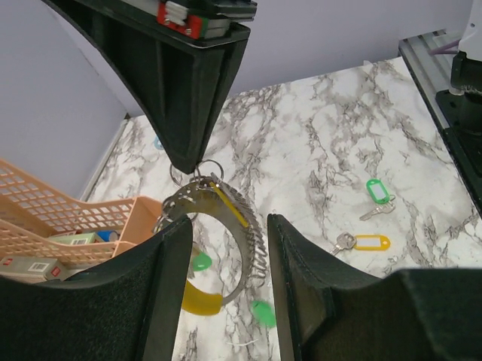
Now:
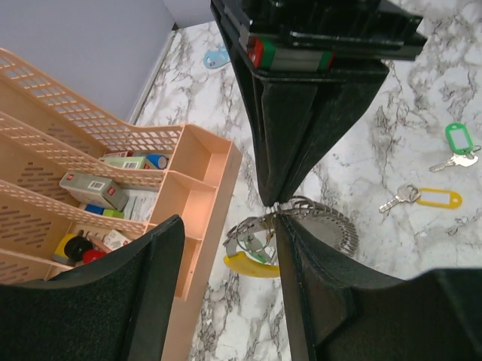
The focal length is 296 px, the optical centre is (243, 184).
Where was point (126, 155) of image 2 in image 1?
[75, 233]
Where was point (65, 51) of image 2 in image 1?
[16, 137]
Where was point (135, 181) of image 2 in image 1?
[83, 259]
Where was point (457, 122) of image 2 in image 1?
[374, 178]
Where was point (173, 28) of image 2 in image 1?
[125, 117]
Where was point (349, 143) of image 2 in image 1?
[290, 203]
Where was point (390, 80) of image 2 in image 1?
[317, 150]
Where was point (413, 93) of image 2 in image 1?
[337, 158]
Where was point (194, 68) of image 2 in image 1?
[145, 150]
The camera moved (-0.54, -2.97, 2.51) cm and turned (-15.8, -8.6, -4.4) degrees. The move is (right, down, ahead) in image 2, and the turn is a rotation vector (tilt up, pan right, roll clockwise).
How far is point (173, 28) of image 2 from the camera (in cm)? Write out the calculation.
In image 1: (125, 117)
Lens distortion: small
With the camera's turn undone = (125, 117) rotated by (15.8, 8.6, 4.4) degrees = (173, 21)
Disparity in y = 21 - 28 = -7 px, too small to triangulate
Depth: about 80.5 cm
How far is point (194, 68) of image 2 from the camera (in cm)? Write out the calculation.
In image 1: (145, 150)
Lens distortion: small
With the camera's turn undone = (145, 150) rotated by (15.8, 8.6, 4.4) degrees = (193, 59)
Disparity in y = 59 - 68 = -9 px, too small to triangulate
Depth: about 66.4 cm
